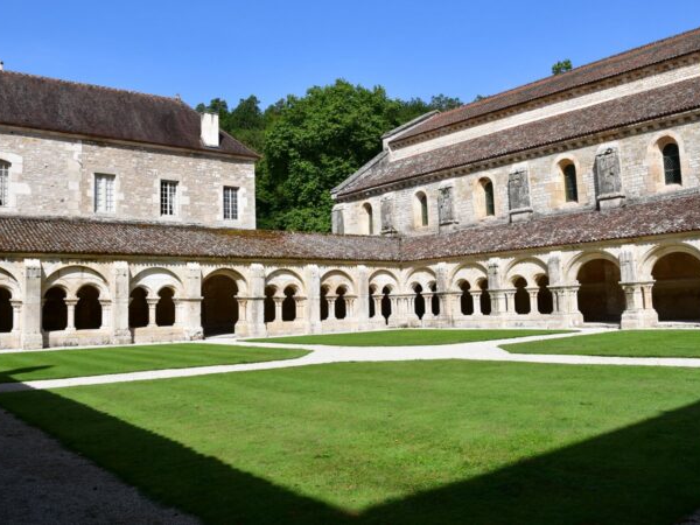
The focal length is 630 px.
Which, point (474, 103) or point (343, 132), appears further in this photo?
point (343, 132)

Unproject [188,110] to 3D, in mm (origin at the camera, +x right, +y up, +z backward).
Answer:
(-9210, 8683, -36216)

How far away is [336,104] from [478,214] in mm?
20000

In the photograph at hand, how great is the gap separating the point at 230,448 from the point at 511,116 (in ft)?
104

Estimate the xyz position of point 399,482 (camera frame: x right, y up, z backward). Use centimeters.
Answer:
(39, -172, -493)

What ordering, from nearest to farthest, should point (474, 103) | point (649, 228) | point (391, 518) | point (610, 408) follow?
point (391, 518)
point (610, 408)
point (649, 228)
point (474, 103)

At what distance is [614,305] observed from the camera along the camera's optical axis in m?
27.7

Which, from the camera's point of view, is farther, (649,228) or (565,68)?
(565,68)

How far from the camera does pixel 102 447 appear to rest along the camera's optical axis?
637 cm

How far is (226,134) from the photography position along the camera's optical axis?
122ft

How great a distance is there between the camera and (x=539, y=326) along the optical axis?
2596cm

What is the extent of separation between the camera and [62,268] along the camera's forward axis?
2262 cm

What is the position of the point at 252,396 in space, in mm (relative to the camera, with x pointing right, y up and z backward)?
(-1437, -1972, -9363)

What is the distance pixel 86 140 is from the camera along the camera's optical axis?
3060 centimetres

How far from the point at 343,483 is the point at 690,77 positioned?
29084 millimetres

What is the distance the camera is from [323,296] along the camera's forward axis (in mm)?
30253

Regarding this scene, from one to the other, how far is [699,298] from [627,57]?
13.8 metres

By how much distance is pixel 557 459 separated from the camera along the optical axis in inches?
212

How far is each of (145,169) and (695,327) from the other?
25.7m

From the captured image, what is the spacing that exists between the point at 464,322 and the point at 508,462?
78.3 ft

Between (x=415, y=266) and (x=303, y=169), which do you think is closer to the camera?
(x=415, y=266)

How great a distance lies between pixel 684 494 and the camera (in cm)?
440

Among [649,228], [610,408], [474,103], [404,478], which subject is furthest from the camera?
[474,103]
